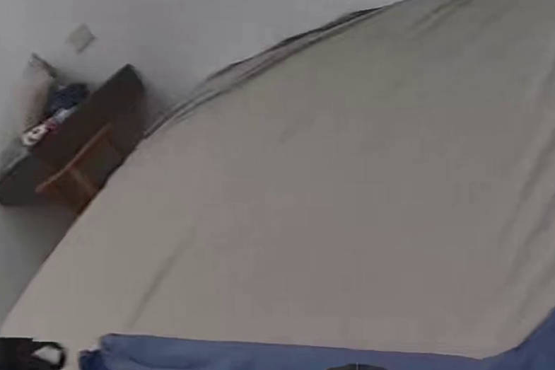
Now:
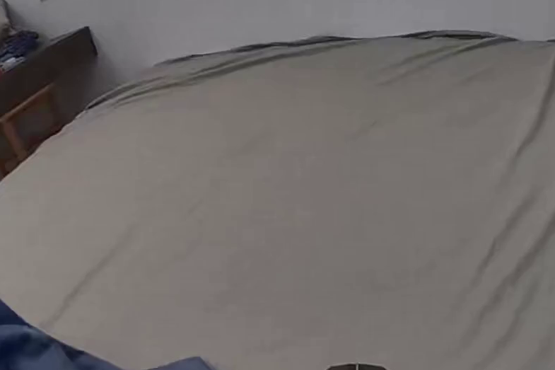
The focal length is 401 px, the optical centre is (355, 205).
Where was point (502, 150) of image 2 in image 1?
[537, 72]
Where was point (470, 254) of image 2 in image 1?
[515, 178]
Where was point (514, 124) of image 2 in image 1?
[546, 45]
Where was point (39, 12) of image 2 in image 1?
[79, 63]
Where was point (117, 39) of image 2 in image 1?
[159, 68]
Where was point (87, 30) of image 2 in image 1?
[129, 67]
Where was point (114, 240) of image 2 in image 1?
[178, 242]
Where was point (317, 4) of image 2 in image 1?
out of view
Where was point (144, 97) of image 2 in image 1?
[193, 113]
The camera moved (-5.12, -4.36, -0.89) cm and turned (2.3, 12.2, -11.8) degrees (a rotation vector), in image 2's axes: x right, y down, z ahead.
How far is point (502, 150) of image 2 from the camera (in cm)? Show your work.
In image 1: (537, 72)
Lens distortion: too large to triangulate
Depth: about 63.0 cm
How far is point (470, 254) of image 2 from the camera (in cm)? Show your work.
In image 1: (515, 178)
Lens distortion: too large to triangulate
Depth: about 46.5 cm
